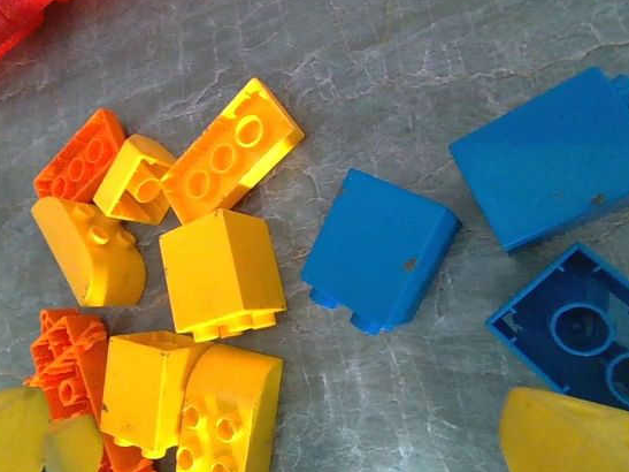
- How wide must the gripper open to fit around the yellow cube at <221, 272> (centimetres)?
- 4.3 cm
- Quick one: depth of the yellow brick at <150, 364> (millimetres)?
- 171 mm
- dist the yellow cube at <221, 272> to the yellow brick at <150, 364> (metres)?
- 0.048 m
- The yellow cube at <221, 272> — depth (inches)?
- 6.2 in
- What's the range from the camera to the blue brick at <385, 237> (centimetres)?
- 13.0 cm
